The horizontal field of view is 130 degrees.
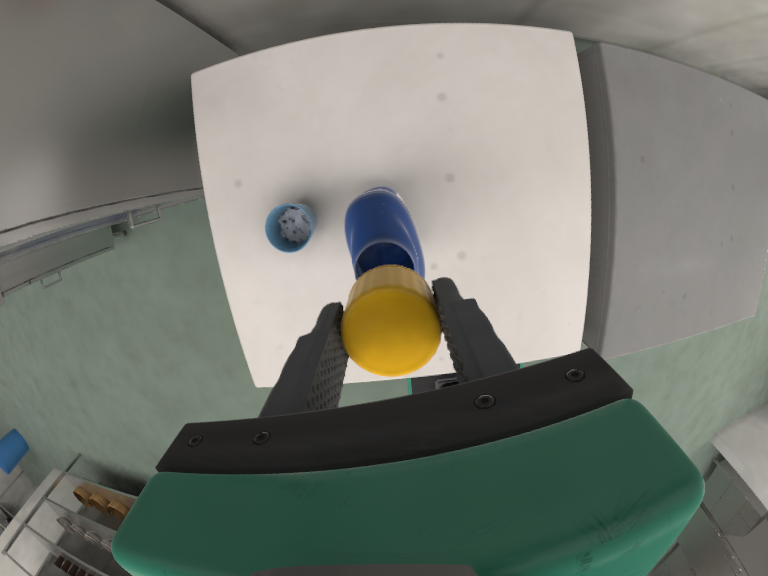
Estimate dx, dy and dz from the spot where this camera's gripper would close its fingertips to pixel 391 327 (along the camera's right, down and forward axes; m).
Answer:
(0.000, 0.006, -0.029)

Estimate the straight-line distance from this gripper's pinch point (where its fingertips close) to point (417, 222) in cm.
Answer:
30.5

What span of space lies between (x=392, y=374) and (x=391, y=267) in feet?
0.184

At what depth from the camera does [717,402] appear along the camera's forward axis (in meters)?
1.688

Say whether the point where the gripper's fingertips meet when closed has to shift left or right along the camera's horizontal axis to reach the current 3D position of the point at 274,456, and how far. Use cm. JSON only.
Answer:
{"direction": "left", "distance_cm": 2.7}

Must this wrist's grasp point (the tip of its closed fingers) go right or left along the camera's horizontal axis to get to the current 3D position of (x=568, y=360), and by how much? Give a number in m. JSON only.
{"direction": "right", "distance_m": 0.038}

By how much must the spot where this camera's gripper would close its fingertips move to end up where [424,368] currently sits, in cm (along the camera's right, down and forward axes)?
(6.3, 12.1, 36.1)

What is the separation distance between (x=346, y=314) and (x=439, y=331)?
44 mm

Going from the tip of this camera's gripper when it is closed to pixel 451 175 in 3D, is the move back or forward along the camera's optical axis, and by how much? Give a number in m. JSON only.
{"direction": "forward", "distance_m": 0.260}

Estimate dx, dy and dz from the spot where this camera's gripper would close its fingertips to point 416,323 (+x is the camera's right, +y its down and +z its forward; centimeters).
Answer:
(1.1, 0.4, -2.9)

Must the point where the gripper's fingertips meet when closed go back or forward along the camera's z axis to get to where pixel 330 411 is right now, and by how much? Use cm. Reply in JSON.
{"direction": "back", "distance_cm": 11.1}

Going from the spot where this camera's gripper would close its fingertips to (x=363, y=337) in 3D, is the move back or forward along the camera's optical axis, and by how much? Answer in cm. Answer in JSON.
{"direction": "back", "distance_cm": 2.7}

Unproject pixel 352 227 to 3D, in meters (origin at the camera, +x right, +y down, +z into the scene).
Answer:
(-0.026, -0.051, 0.280)

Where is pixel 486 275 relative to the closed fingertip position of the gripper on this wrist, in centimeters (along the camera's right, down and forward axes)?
(15.0, -3.1, 30.7)

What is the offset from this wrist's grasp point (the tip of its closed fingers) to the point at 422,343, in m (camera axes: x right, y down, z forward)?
(0.015, 0.014, -0.026)

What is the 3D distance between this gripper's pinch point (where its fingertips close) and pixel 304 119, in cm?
35.9

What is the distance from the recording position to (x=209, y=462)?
0.063 metres

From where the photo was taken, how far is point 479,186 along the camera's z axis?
449 mm

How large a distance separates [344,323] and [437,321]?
0.142 feet

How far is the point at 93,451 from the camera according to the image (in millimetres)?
1939
